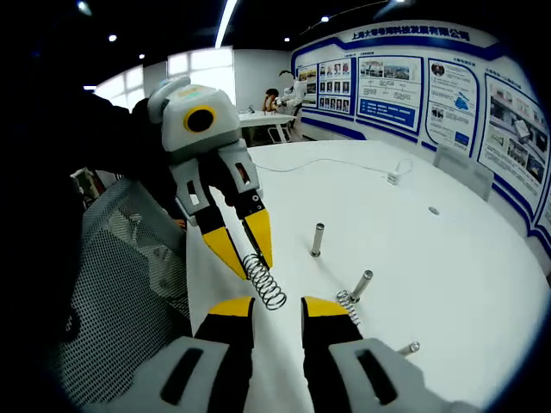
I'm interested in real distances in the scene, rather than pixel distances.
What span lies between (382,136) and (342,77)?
4.279 ft

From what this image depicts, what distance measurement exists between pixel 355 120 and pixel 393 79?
1.011m

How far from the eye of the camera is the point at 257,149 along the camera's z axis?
765mm

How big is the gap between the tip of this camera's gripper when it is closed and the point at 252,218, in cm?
6.7

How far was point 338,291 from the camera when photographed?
0.221m

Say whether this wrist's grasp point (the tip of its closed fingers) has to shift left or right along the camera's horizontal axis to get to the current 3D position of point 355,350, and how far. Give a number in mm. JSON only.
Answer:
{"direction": "right", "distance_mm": 21}

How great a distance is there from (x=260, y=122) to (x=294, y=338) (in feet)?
7.124

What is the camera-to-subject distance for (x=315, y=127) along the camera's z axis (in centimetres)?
359.8

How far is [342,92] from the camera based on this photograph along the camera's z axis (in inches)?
97.98

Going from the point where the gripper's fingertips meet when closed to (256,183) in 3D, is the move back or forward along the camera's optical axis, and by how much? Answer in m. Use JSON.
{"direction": "forward", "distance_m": 0.035}

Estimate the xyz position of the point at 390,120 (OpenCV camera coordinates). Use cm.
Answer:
(149.7, -125.8, 187.3)

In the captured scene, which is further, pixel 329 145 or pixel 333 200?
pixel 329 145

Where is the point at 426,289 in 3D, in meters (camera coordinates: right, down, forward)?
(0.233, 0.120, 0.197)

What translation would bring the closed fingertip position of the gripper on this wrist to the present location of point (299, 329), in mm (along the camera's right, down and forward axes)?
(19, 74, 54)

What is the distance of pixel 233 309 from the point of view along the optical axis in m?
0.090

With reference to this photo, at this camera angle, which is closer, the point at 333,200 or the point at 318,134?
the point at 333,200

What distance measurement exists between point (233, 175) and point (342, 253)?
211 mm

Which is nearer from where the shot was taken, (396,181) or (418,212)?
(418,212)

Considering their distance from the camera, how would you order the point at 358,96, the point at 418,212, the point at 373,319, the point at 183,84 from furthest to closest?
the point at 358,96 > the point at 418,212 > the point at 373,319 > the point at 183,84

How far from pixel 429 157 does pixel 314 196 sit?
6.897 ft

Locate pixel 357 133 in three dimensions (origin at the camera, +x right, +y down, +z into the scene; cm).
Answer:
(127.2, -129.1, 254.9)

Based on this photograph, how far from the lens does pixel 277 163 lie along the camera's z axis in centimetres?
60.2

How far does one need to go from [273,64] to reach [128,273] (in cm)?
491.7

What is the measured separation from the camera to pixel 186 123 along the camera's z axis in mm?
120

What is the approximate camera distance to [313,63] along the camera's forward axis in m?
2.781

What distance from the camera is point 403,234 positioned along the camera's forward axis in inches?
12.05

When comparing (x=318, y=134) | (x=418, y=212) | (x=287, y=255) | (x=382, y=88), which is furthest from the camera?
(x=318, y=134)
